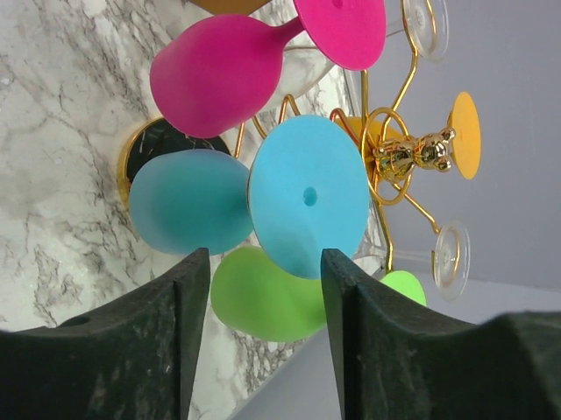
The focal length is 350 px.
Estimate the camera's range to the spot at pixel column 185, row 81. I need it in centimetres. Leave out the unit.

24.0

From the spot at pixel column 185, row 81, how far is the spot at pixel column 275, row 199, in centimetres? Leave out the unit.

14.4

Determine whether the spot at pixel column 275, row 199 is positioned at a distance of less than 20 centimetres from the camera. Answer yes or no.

yes

